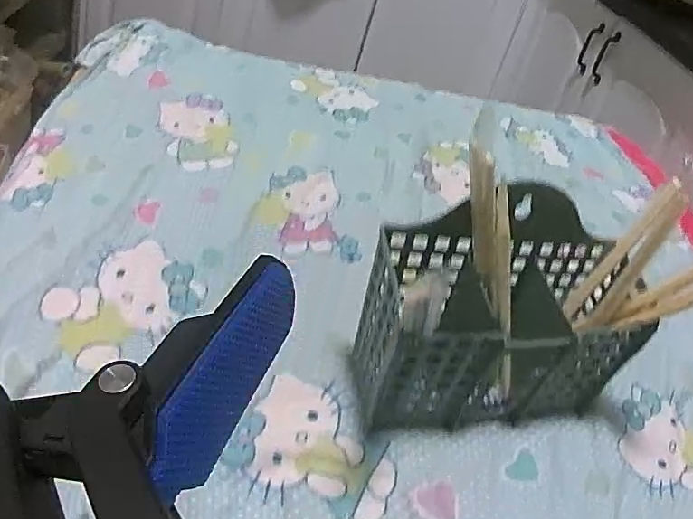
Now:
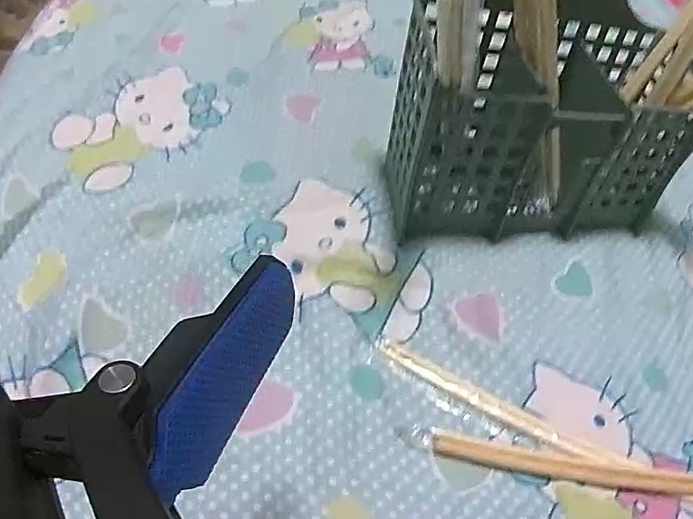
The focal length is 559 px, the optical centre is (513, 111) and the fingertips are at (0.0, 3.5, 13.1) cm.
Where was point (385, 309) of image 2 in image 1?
[356, 496]
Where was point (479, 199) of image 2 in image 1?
[439, 401]
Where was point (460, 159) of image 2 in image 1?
[423, 372]
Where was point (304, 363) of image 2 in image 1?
out of view
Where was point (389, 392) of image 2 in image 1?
out of view
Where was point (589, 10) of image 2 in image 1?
[543, 232]
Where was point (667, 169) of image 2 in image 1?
[609, 369]
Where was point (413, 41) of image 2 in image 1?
[380, 262]
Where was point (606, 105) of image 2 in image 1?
[554, 330]
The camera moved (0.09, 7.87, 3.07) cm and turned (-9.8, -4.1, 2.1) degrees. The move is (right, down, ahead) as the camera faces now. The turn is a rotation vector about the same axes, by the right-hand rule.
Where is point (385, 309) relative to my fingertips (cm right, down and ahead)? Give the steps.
In image 1: (356, 496)
Lens distortion: too large to triangulate
Depth by eye ≈ 27.0 cm
Right of the camera ≈ -6.6 cm
Down from the camera ≈ 10.2 cm
Offset = (right, down, depth) − fingertips = (-6.6, 10.2, 27.0) − (0.0, 3.5, 13.1) = (-6.6, 6.7, 13.9) cm
Would the fingertips close on that exact spot? no
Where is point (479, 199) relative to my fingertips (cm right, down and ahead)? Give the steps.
In image 1: (439, 401)
Lens distortion: too large to triangulate
Depth by eye ≈ 31.3 cm
Right of the camera = (x − centre x) × depth ÷ focal length = (479 − 513) × 31.3 ÷ 559 = -1.9 cm
Down from the camera = (y − centre y) × depth ÷ focal length = (199 − 111) × 31.3 ÷ 559 = 4.9 cm
Offset = (right, down, depth) − fingertips = (-1.9, 4.9, 31.3) − (0.0, 3.5, 13.1) = (-1.9, 1.4, 18.2) cm
Would the fingertips close on that exact spot? no
